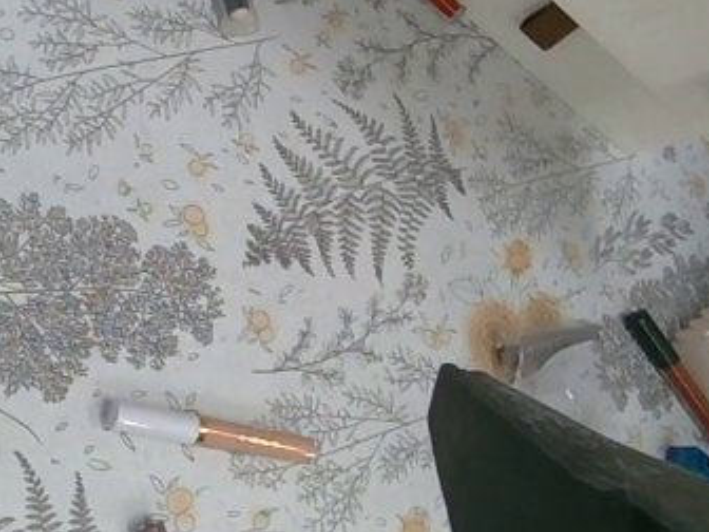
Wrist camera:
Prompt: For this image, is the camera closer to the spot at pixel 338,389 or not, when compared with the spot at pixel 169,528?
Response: no

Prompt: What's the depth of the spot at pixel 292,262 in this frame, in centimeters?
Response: 45.8

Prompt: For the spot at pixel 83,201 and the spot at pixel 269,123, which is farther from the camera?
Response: spot at pixel 269,123

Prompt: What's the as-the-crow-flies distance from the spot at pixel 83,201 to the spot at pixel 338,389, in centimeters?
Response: 15.8

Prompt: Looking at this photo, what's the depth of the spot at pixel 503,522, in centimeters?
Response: 12.1

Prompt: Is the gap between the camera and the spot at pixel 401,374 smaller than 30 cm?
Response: no

